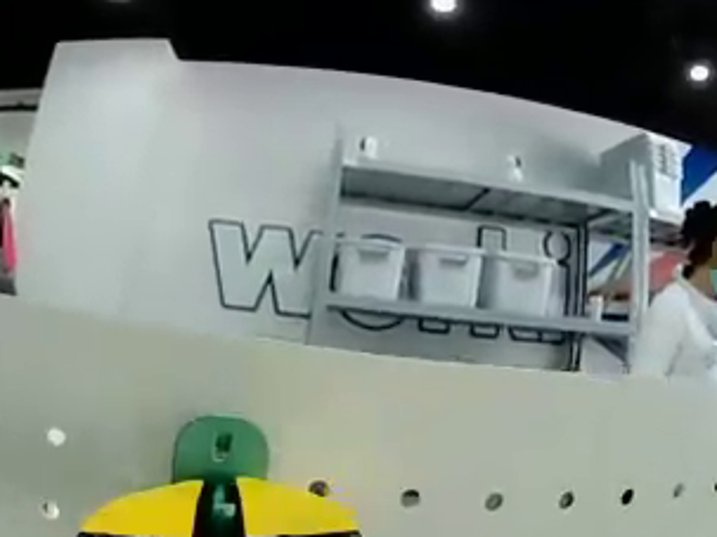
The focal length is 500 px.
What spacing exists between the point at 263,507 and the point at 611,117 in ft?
11.833

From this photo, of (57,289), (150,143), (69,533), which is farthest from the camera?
(150,143)

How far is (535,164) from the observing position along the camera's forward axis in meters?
2.807

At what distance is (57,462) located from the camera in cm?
12.0

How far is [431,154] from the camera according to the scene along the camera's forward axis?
107.19 inches

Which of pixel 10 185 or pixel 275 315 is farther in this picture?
pixel 10 185

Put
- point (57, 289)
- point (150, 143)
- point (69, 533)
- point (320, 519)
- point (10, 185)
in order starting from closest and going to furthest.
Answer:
point (320, 519) < point (69, 533) < point (57, 289) < point (150, 143) < point (10, 185)

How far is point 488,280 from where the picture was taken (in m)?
2.104

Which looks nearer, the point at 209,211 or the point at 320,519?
the point at 320,519

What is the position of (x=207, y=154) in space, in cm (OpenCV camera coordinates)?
(-79.5, -61.2, 253.7)

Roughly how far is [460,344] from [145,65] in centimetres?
227.2

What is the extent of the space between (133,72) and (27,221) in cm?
101.7

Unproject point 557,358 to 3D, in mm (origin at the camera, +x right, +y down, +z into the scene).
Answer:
(1144, 495, 2644)

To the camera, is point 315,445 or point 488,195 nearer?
point 315,445

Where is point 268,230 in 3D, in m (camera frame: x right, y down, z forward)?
(-0.462, -0.195, 2.552)

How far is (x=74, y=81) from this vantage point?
2315 millimetres

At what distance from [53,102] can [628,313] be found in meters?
3.211

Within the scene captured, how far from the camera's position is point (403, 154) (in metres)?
2.699

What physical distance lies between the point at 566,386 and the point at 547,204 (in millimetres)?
2422

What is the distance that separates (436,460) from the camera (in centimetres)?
13.2

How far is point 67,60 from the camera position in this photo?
2.320 m

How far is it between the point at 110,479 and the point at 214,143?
8.641 ft

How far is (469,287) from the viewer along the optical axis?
208.3 cm
